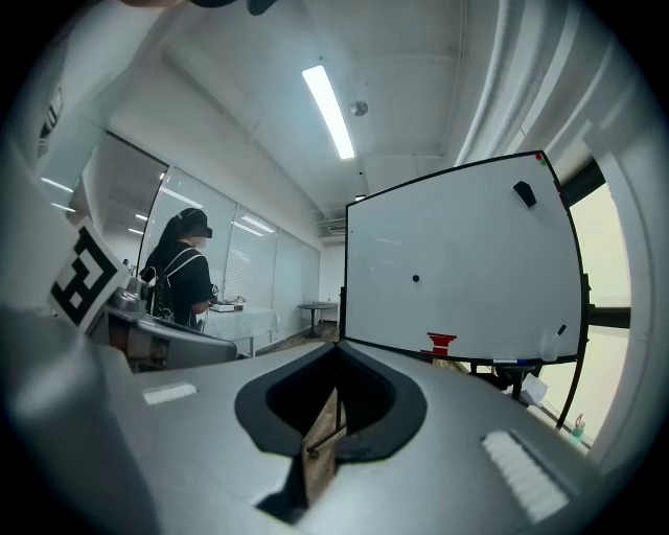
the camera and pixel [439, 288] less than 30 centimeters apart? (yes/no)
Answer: no
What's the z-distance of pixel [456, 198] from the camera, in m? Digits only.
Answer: 0.614
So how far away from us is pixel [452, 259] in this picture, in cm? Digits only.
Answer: 61.2
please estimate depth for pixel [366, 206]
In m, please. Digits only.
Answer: 0.964
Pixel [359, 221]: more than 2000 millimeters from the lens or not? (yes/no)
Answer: no
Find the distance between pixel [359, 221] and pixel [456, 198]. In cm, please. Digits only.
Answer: 56.8
